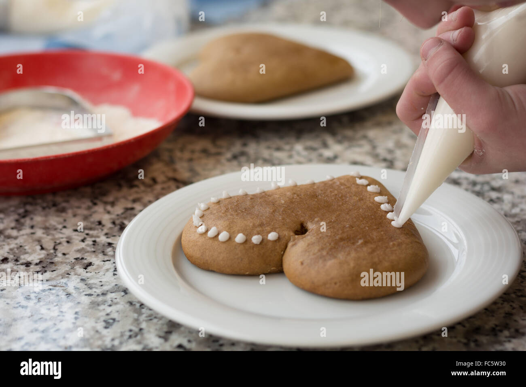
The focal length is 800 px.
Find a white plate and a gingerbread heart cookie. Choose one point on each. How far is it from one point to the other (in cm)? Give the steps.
White plate: at (302, 309), depth ≈ 41.8 cm
Gingerbread heart cookie: at (310, 237), depth ≈ 44.2 cm
Gap in the image plane ≈ 3.7 cm
Depth gap = 44.2 − 41.8 = 2.4 cm
Straight-line distance = √(gap in the image plane² + depth gap²) = √(3.7² + 2.4²) = 4.4 cm
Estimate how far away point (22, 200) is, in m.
0.56
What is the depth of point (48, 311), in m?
0.43
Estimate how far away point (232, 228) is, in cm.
45.1
